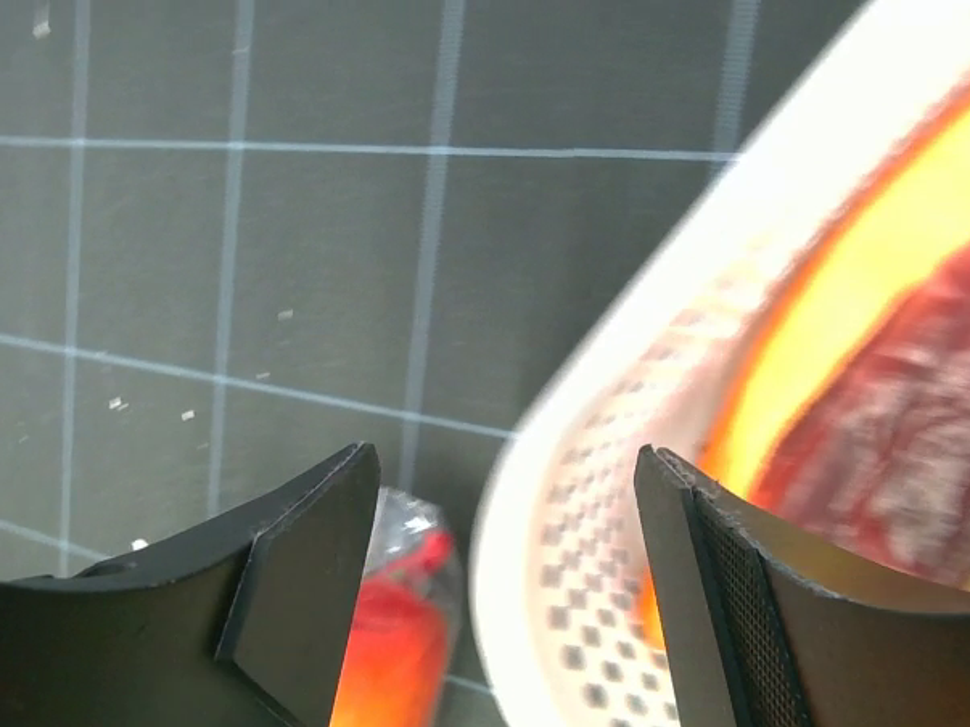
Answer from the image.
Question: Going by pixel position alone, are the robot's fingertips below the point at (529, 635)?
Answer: No.

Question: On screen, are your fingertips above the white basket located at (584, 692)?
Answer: Yes.

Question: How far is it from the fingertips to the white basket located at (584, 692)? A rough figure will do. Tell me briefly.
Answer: Around 7 cm to the white basket.

